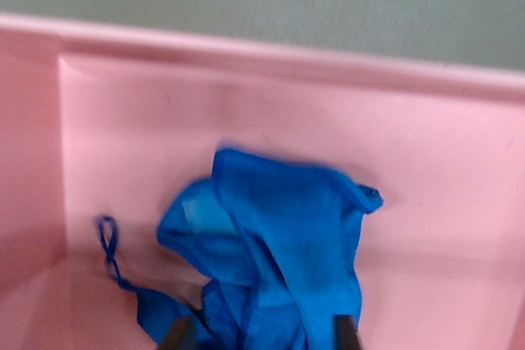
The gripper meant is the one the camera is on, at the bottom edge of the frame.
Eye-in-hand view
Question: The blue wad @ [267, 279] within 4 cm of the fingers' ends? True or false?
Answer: False

